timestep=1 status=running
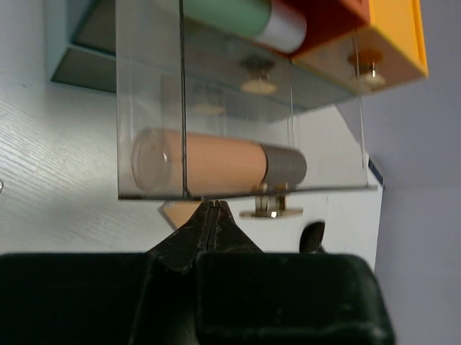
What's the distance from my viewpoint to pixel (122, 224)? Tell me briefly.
Pixel (122, 224) sits 30.2 cm from the camera.

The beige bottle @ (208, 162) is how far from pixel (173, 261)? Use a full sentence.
The Euclidean distance from pixel (173, 261) to the beige bottle @ (208, 162) measures 7.3 cm.

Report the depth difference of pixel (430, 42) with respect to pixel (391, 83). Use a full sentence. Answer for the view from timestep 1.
Relative to the camera, pixel (430, 42) is deeper than pixel (391, 83) by 16.4 cm.

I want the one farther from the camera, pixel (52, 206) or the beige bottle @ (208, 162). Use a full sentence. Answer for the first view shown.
Of pixel (52, 206) and the beige bottle @ (208, 162), the more remote from the camera is pixel (52, 206).

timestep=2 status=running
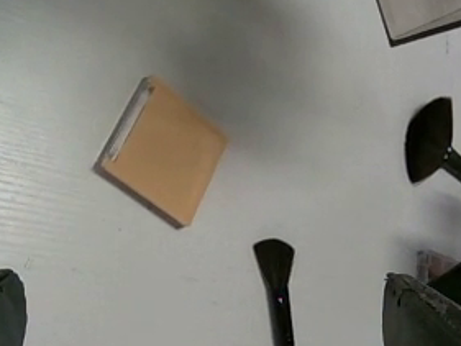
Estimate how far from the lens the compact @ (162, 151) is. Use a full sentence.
The estimated depth of the compact @ (162, 151) from the camera is 38.7 cm.

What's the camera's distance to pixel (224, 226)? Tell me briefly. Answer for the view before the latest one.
The range from the camera to pixel (224, 226) is 10.4 cm.

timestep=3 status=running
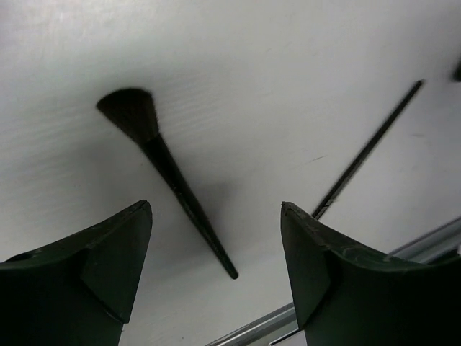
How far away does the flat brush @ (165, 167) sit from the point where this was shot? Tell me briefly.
The depth of the flat brush @ (165, 167) is 18.4 cm.

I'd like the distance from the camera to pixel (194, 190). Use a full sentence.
In this image, the depth of pixel (194, 190) is roughly 20.2 cm.

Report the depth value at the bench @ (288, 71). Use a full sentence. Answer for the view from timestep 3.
The bench @ (288, 71) has a depth from the camera of 19.4 cm.

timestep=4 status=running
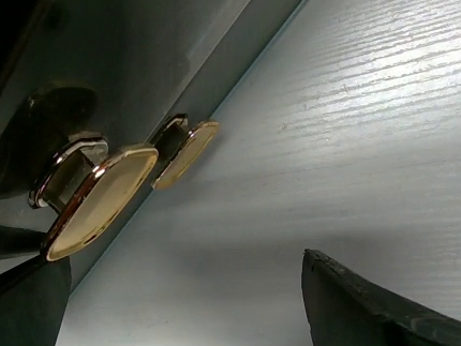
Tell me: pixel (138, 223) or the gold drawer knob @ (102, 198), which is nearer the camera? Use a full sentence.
Comparing how far pixel (138, 223) and the gold drawer knob @ (102, 198) are from the camera, the nearer is the gold drawer knob @ (102, 198).

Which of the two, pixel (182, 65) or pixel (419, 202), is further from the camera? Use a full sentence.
Comparing pixel (182, 65) with pixel (419, 202), the object at greater depth is pixel (419, 202).

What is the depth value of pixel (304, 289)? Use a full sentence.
Relative to the camera, pixel (304, 289) sits at a depth of 14.5 cm.

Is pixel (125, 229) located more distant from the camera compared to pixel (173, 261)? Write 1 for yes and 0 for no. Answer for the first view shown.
1

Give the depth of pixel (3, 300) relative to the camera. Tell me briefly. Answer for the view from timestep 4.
The depth of pixel (3, 300) is 9.5 cm.

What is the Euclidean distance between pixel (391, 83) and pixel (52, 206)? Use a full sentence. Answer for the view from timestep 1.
Pixel (52, 206) lies at a distance from pixel (391, 83) of about 38.4 cm.

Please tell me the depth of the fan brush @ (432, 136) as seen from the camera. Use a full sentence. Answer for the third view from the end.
Along the camera's viewing axis, the fan brush @ (432, 136) is 55.6 cm out.

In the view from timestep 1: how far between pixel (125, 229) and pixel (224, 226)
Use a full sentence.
The vector from pixel (125, 229) to pixel (224, 226) has a length of 23.0 cm.

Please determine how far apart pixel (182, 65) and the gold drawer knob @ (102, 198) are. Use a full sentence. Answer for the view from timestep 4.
Measured in 3D, the distance from pixel (182, 65) to the gold drawer knob @ (102, 198) is 5.4 cm.

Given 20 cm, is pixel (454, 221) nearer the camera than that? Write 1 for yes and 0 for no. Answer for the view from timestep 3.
0

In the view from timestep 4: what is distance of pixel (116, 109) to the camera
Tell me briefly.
From the lens, pixel (116, 109) is about 11.9 cm away.

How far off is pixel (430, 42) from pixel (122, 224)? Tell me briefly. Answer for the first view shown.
The distance from pixel (122, 224) to pixel (430, 42) is 58.0 cm.

